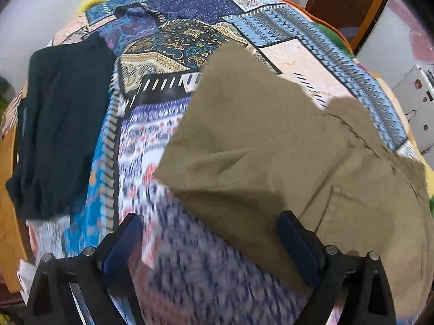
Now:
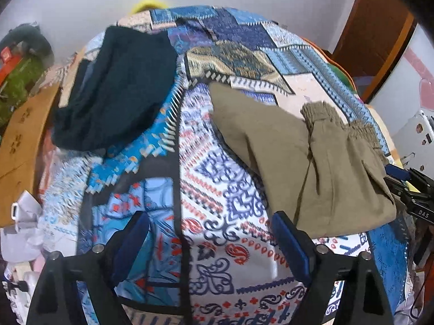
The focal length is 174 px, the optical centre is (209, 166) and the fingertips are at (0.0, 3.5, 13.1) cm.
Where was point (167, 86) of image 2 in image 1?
[100, 118]
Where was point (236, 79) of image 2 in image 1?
[191, 77]
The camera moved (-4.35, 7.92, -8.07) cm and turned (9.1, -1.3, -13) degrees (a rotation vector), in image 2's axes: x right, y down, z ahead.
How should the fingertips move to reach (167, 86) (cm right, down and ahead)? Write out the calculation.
Match in image 1: (100, 118)
Lens distortion: too large to triangulate
Depth ≈ 26.0 cm
Right of the camera ≈ -7.0 cm
Down from the camera ≈ -13.4 cm
From the fingertips = (right, down, depth) - fingertips = (-7.0, -13.4, 26.0) - (0.0, 3.5, 13.1) = (-7.0, -16.9, 12.9) cm
Between the fingers? no
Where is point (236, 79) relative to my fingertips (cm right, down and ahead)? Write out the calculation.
Match in image 1: (191, 77)
Lens distortion: too large to triangulate
Depth ≈ 27.6 cm
Right of the camera ≈ 4.7 cm
Down from the camera ≈ -15.3 cm
From the fingertips = (right, down, depth) - fingertips = (4.7, -15.3, 27.6) - (0.0, 3.5, 13.1) = (4.7, -18.8, 14.5) cm
Between the fingers? no
